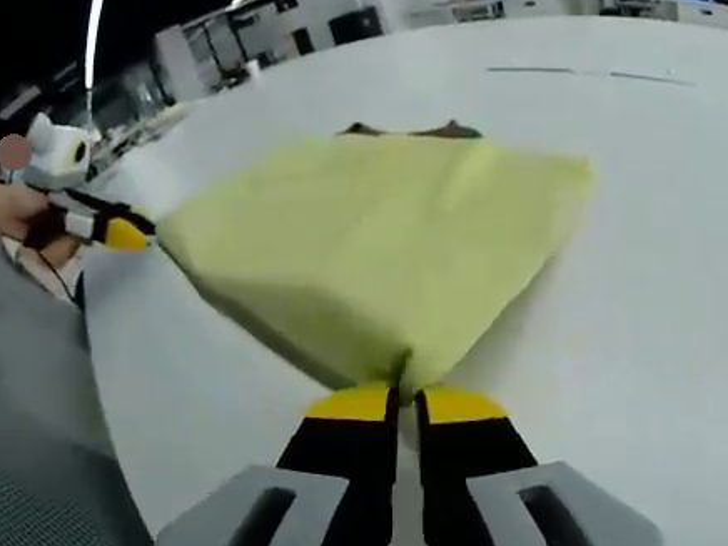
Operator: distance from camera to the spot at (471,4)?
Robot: ~185.5 cm
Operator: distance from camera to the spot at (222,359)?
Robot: ~18.6 cm
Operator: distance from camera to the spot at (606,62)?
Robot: ~32.5 cm
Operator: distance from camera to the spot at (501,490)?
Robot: ~5.8 cm
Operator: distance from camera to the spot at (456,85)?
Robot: ~39.5 cm
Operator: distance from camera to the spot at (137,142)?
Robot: ~129.7 cm
